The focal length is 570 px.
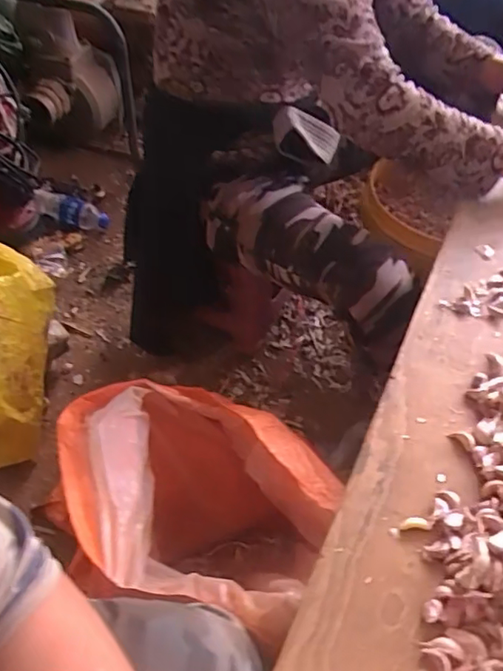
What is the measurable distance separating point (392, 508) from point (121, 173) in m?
1.358

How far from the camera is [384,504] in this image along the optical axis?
50.0 centimetres

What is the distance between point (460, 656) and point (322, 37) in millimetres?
678

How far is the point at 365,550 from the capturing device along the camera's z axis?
1.555 feet

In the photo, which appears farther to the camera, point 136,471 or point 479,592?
point 136,471

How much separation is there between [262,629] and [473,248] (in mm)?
523

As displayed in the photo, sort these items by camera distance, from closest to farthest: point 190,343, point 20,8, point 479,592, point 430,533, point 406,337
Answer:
point 479,592 < point 430,533 < point 406,337 < point 190,343 < point 20,8

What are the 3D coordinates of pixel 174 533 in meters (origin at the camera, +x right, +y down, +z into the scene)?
(-0.112, 0.287, 0.812)

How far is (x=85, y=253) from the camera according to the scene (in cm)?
140.2

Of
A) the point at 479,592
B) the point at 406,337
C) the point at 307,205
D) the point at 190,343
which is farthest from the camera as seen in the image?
the point at 190,343

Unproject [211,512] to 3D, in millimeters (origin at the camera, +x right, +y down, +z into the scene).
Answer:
(-56, 252, 799)

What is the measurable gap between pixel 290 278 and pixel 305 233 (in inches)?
2.72

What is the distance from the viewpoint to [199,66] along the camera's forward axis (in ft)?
2.841

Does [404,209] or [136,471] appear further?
[404,209]

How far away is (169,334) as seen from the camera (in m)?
1.258

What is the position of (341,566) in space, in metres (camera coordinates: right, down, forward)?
(0.074, 0.190, 0.464)

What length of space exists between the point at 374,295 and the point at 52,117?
4.012 feet

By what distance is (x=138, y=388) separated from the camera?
0.733m

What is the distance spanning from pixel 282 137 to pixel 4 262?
1.723 ft

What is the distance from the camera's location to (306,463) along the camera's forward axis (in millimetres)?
624

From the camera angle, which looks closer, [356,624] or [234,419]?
[356,624]

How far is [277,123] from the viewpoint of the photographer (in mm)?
892

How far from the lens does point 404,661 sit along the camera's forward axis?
1.362ft
